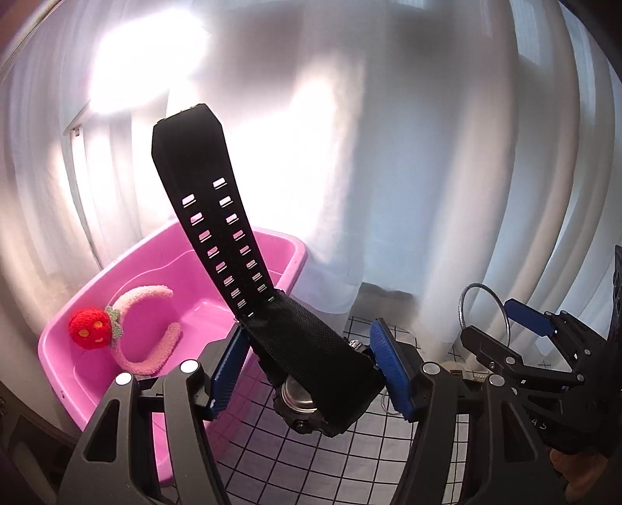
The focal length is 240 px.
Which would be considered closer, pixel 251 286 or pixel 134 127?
pixel 251 286

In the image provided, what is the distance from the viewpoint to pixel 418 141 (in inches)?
11.54

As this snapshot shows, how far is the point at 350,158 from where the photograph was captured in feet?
0.816

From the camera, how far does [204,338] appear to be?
0.387m

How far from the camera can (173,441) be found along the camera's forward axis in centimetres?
4.1

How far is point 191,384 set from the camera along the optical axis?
0.066 m

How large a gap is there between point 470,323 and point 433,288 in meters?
0.137

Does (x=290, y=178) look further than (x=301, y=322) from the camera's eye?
Yes

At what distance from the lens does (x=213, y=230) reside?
0.270ft

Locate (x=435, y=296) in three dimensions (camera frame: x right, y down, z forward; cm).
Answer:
(20.1, 6.0, 34.5)

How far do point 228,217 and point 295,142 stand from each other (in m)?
0.245

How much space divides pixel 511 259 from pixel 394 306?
24.3 centimetres

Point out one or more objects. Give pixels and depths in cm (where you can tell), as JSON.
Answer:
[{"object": "long perforated strap", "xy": [218, 218], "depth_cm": 8.2}, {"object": "red knitted strawberry", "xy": [91, 328]}, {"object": "fluffy pink headband", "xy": [156, 350], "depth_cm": 33.6}, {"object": "black watch", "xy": [311, 373], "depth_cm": 8.7}, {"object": "pink tub", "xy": [290, 256]}]

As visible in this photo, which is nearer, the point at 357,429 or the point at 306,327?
the point at 306,327

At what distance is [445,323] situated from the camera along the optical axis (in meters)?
0.335

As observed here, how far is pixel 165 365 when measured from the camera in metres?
0.324

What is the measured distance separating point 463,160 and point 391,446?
1.356ft

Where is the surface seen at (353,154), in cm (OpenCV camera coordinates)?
(4.7, -11.8, 24.6)
